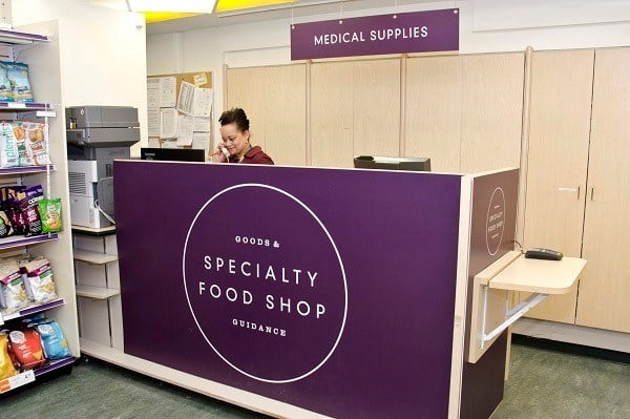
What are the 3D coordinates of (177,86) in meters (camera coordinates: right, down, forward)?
(-1.50, -1.34, 6.12)

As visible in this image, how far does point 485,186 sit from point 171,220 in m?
1.78

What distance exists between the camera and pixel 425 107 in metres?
4.46

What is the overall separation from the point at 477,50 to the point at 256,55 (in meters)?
2.23

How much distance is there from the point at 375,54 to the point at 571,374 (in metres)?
2.48

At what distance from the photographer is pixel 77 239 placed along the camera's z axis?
12.6 ft

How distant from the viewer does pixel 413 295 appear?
252 cm

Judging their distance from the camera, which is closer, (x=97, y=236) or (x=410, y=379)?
(x=410, y=379)

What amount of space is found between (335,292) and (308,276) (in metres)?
0.17

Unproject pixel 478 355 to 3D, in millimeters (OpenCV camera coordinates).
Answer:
(722, 646, 2482)

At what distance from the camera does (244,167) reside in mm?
2959

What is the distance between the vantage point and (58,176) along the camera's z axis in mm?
3459

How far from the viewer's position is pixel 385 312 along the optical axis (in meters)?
2.60

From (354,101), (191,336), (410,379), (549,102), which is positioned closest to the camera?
(410,379)

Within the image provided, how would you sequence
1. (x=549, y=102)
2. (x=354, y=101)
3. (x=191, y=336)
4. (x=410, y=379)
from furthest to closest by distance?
1. (x=354, y=101)
2. (x=549, y=102)
3. (x=191, y=336)
4. (x=410, y=379)

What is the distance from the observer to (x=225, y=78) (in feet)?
18.0

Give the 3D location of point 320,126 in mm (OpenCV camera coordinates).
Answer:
(51, -731, 4941)

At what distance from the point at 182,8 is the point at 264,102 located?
4.95ft

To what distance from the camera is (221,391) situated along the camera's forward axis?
3.12 metres

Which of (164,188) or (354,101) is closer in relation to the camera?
(164,188)

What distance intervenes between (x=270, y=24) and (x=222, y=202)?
3035mm

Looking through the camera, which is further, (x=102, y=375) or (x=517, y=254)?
(x=102, y=375)

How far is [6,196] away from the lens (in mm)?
3418
